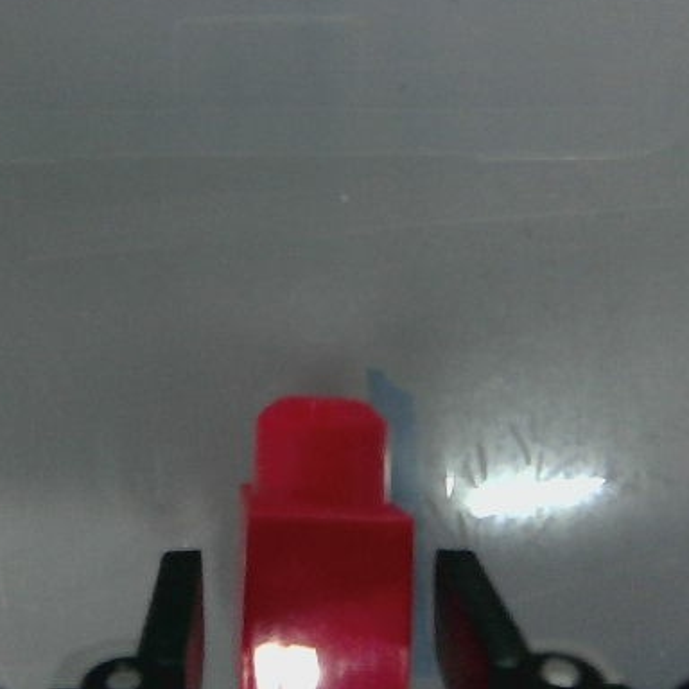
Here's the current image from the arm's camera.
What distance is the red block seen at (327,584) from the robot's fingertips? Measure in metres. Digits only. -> 0.014
